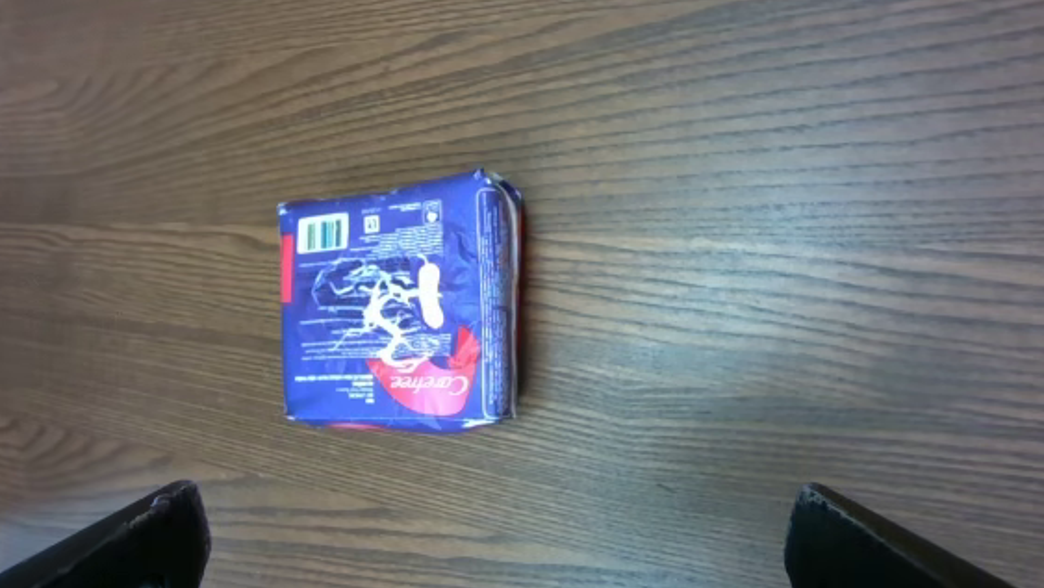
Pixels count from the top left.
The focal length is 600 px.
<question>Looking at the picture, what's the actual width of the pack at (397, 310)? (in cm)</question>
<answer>12.9</answer>
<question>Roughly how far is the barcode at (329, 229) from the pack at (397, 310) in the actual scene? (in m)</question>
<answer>0.061</answer>
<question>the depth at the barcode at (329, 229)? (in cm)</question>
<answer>31.3</answer>
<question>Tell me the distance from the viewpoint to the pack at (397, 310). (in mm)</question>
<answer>292</answer>
